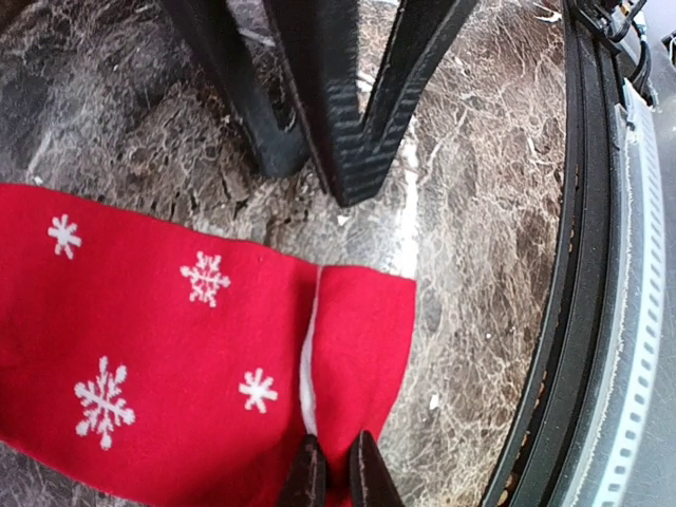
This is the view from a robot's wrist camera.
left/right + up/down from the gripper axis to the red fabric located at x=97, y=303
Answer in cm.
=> Left: 6.7 centimeters, then up: 3.6 centimeters
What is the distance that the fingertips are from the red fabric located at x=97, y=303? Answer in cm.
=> About 7.7 centimeters
